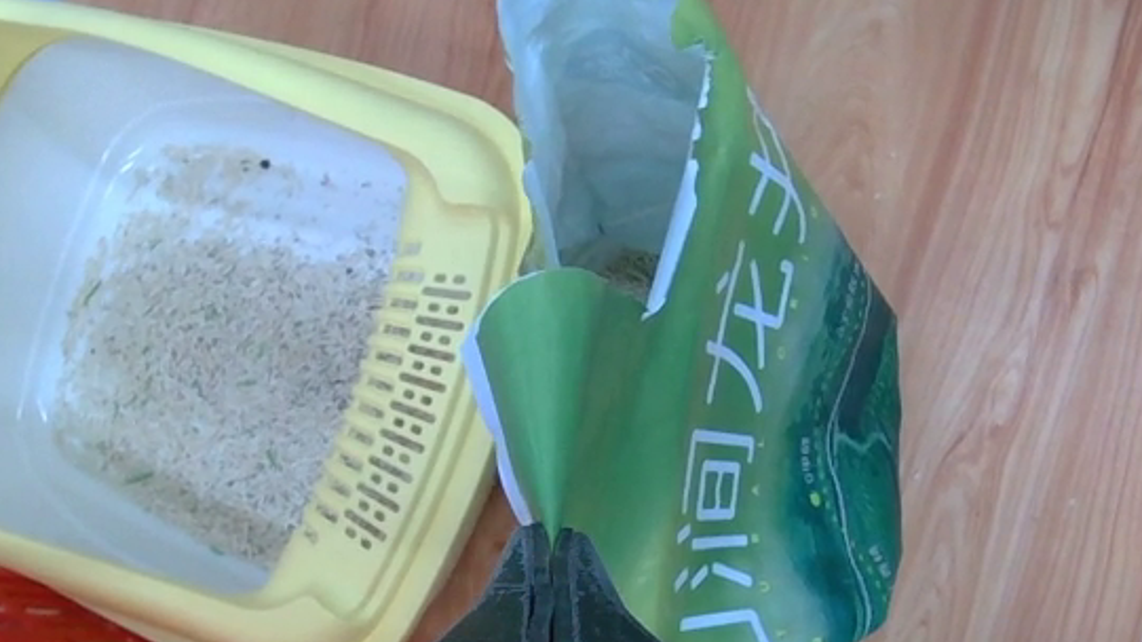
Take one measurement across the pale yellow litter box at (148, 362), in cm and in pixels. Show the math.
True span ≈ 25.2 cm
Endpoints: (68, 592), (261, 42)
Span in the image = √((261 - 68)² + (592 - 42)²) = 583 px
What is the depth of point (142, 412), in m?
0.54
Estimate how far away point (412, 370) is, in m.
0.39
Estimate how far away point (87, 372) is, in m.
0.56
